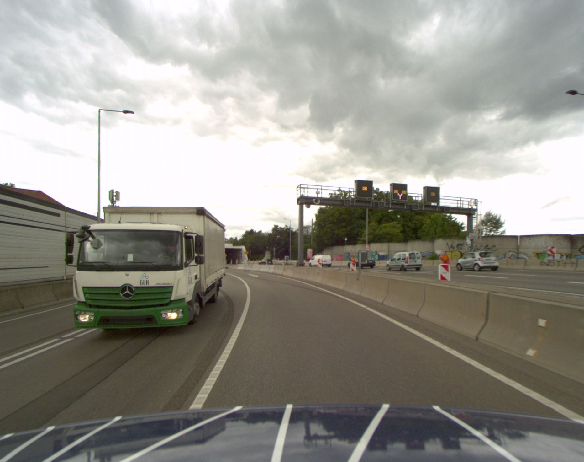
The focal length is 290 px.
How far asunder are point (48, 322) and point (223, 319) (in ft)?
19.0

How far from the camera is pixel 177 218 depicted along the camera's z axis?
7.58 metres

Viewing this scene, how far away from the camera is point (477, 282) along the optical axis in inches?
596

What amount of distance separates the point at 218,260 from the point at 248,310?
93.2 inches

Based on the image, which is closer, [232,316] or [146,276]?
[146,276]

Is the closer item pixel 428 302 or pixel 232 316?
pixel 428 302

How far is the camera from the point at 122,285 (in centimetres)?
570

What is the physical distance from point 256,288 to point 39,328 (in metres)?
9.40

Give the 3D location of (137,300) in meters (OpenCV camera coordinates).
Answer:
(-3.18, 1.43, 5.72)

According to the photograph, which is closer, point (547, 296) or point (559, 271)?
point (547, 296)

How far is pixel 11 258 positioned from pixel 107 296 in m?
10.8

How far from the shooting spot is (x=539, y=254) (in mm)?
31170

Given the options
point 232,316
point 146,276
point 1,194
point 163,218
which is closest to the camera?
point 146,276

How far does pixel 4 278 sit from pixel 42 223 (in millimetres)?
3441

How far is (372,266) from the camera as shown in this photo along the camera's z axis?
32.0 metres

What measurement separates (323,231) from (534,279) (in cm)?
4997

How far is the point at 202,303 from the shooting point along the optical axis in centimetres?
772

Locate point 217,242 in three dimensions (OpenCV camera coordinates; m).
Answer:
(-2.72, 0.42, 10.32)

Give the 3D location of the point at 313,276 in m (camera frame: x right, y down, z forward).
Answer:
(1.36, 3.00, 18.27)

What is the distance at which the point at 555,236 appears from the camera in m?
30.8

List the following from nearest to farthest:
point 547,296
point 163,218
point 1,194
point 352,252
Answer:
point 163,218
point 547,296
point 1,194
point 352,252

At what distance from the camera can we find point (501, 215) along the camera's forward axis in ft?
223

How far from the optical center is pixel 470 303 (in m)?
5.01
